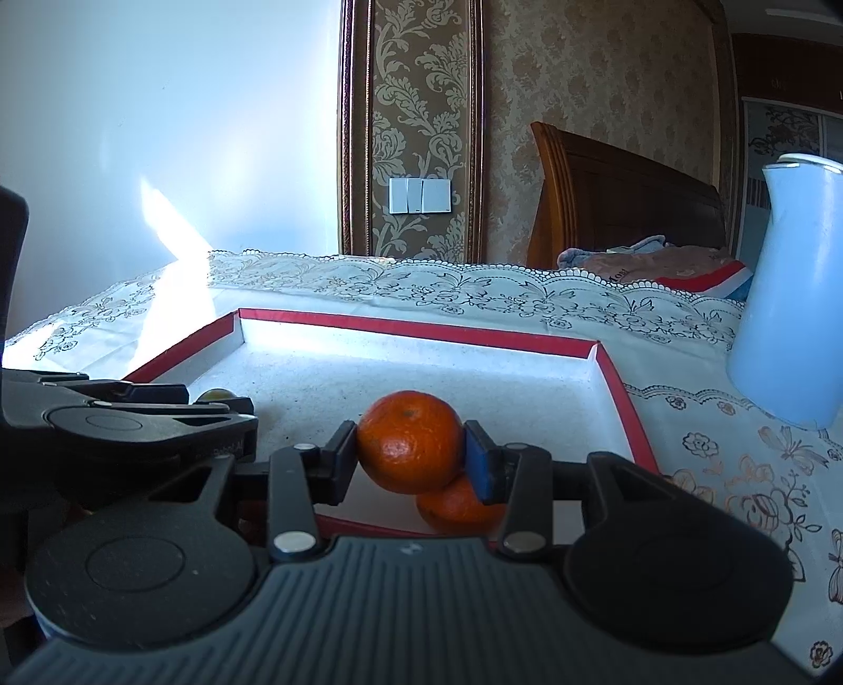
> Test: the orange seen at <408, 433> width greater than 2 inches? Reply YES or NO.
NO
